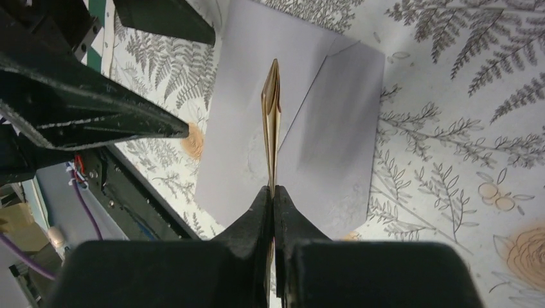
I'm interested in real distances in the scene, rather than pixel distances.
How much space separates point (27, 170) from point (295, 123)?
420mm

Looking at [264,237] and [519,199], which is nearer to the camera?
[264,237]

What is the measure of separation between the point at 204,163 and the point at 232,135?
57 mm

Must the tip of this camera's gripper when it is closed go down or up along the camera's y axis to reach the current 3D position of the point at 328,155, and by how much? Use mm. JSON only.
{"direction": "up", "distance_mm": 19}

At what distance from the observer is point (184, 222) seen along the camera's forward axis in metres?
0.354

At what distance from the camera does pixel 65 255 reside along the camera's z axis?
0.709 metres

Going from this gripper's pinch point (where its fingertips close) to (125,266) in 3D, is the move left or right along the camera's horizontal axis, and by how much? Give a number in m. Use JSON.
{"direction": "left", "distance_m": 0.016}

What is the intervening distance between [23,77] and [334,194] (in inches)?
7.73

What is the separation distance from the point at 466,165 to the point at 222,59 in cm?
19.7

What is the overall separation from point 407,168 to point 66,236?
824mm

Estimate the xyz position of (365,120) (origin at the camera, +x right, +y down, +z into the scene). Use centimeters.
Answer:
(6.0, -2.4, 18.4)

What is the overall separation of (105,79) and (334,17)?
0.139m

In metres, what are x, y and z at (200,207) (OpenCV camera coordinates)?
(-0.087, 0.058, 0.322)

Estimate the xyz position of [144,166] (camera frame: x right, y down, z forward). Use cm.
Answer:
(-17.3, 1.2, 36.8)

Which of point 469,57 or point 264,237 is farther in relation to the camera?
point 469,57

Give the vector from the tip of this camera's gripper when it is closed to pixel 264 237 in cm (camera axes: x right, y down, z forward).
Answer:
(-0.2, 0.5, -6.9)

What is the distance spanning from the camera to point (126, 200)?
42.8 cm

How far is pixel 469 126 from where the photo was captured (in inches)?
5.98

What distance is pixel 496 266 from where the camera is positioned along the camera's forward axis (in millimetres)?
164

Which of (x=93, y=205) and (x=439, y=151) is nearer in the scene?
(x=439, y=151)

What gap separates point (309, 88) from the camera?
20.0 centimetres

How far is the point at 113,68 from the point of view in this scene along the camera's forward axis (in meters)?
0.343

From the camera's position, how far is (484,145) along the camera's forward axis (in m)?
0.150

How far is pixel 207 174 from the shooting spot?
0.970 feet

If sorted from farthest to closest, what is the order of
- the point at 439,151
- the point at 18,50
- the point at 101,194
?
the point at 101,194 → the point at 439,151 → the point at 18,50

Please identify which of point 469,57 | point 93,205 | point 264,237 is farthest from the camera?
point 93,205

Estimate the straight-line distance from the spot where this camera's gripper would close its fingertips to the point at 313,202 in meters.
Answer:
0.086
